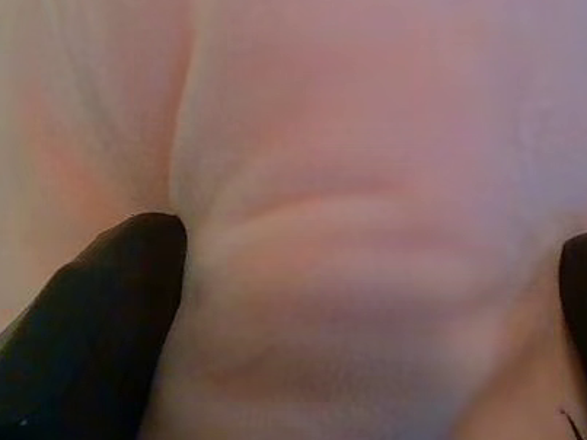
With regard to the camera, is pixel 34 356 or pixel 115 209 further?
pixel 115 209

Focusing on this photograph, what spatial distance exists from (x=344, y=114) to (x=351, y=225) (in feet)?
0.05

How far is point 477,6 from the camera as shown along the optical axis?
0.09 metres

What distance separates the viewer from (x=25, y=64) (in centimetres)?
11.7

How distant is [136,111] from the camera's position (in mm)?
99

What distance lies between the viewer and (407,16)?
0.08 metres

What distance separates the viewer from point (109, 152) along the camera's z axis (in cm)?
10.4

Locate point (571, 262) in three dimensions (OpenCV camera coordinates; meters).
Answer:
(0.039, 0.006, 0.082)

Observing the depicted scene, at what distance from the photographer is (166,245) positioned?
3.27 inches

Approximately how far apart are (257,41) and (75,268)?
3.9 cm

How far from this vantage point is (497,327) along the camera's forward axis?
0.252 ft

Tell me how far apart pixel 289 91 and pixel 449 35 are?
2.5 centimetres

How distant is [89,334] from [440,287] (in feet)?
0.14

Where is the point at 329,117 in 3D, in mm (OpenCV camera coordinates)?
(5, -13, 77)

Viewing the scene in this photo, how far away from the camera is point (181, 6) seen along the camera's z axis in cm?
9.2

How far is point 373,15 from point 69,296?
0.05 m

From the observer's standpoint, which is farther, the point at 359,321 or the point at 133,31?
the point at 133,31

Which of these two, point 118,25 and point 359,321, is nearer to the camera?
point 359,321

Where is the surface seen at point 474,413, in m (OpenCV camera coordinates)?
(0.022, 0.024, 0.073)

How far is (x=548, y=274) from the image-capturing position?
0.277ft

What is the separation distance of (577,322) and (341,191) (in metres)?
0.04
